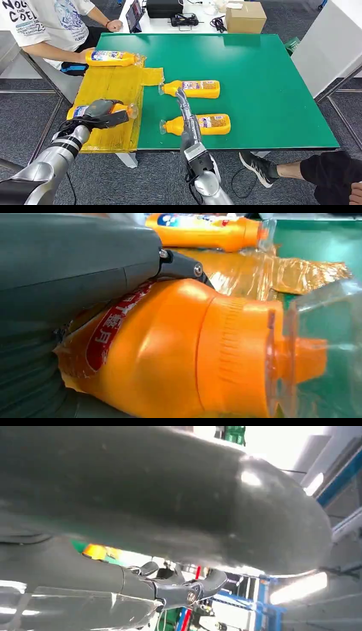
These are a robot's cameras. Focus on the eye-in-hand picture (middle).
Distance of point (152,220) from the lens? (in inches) 16.6 in
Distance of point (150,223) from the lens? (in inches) 16.6 in
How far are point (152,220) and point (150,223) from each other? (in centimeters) 0.8 cm
